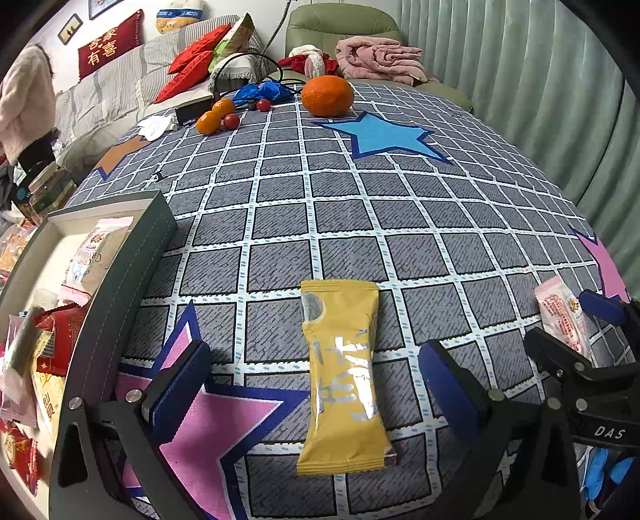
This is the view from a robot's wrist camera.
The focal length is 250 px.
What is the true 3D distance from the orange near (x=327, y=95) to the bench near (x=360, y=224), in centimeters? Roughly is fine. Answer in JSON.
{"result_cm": 22}
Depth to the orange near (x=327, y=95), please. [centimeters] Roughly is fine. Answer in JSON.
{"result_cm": 25}
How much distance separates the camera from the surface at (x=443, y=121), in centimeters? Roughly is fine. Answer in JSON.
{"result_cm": 32}
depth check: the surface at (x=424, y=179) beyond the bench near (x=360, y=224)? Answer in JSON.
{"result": true}
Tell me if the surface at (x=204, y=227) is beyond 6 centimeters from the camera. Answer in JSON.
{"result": true}
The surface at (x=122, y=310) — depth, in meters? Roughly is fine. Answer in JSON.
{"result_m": 0.10}
